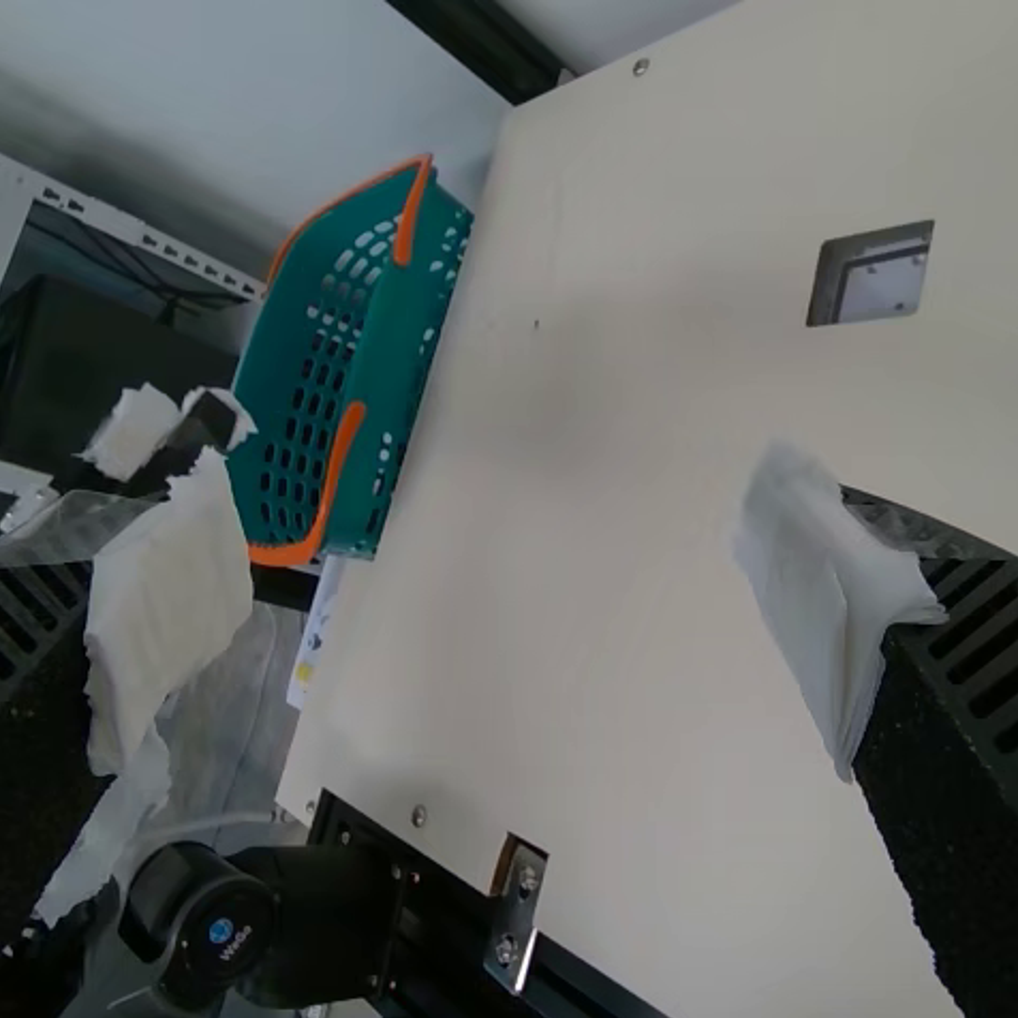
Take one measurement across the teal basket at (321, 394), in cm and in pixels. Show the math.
Real span ≈ 38.7 cm
Edges: (276, 566), (393, 170)
Apparent span = √((393 - 276)² + (566 - 170)²) = 413 px
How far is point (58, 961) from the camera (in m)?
1.619
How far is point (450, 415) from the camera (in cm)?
67.8
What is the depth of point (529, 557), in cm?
56.0
